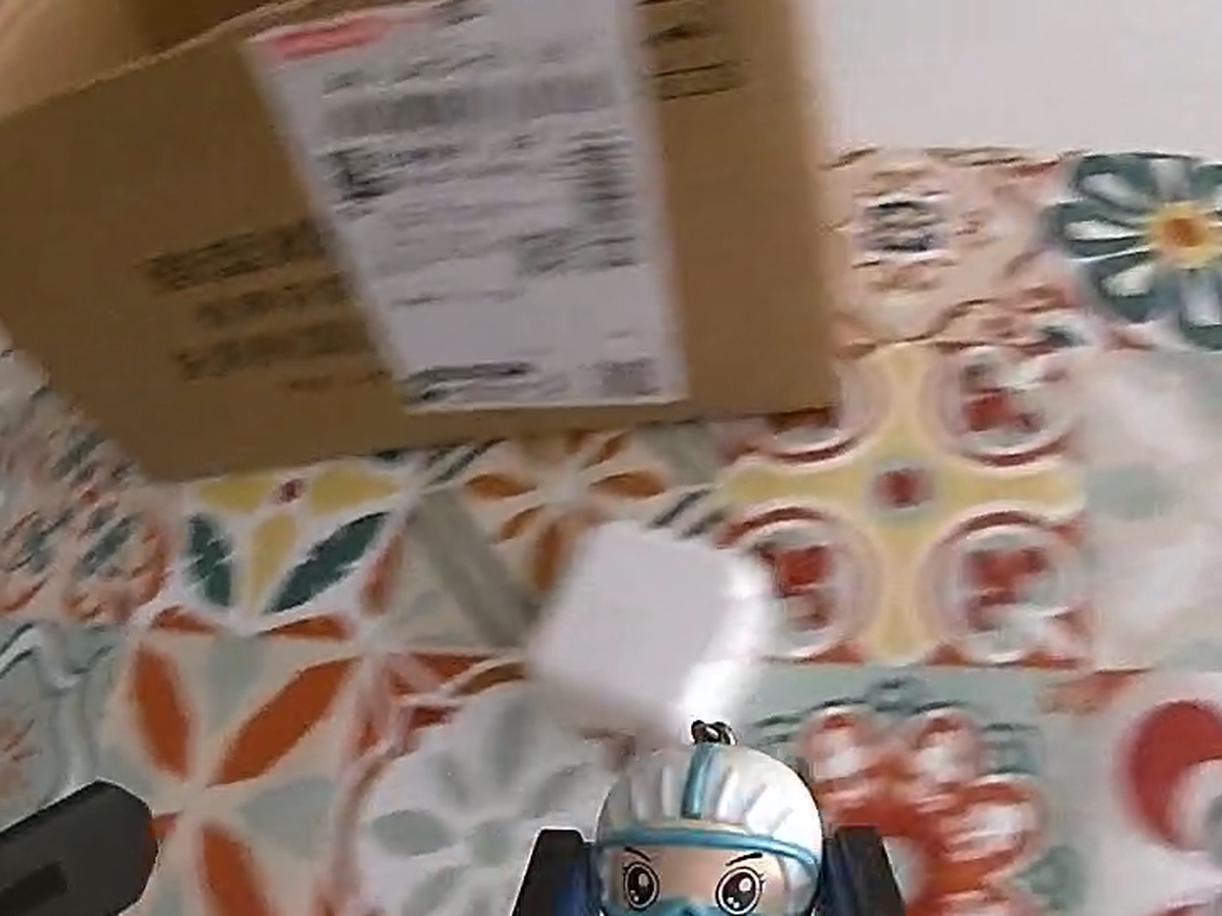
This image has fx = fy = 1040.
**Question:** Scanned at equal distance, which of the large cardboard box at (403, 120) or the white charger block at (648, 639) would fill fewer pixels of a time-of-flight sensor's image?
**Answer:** the white charger block

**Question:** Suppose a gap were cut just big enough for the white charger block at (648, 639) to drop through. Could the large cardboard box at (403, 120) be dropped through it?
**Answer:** no

